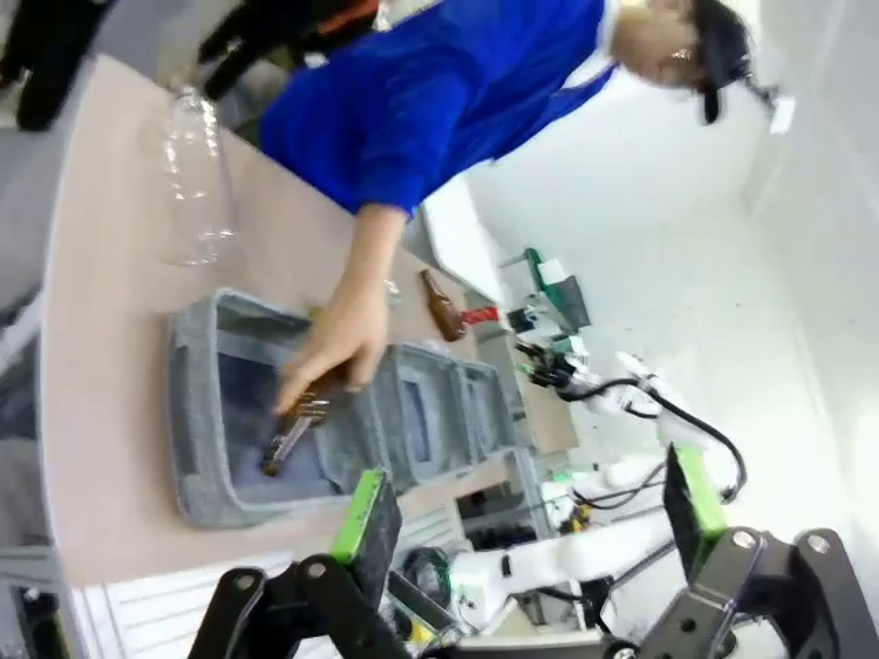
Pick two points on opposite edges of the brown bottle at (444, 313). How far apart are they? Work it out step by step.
Physical size ~ 18.9 cm
Edge pixels: (424, 271), (458, 340)
Size in the image = sqrt((458 - 424)**2 + (340 - 271)**2) = 77 px
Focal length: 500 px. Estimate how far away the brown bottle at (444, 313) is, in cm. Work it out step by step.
Distance from the camera = focal length * physical size / size in the image = 500 * 18.9 / 77 = 122.7 cm
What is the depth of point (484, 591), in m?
1.062
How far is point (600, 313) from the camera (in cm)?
369.8
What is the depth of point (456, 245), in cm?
162.8
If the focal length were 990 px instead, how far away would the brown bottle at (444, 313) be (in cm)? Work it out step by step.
Distance from the camera = focal length * physical size / size in the image = 990 * 18.9 / 77 = 243.0 cm
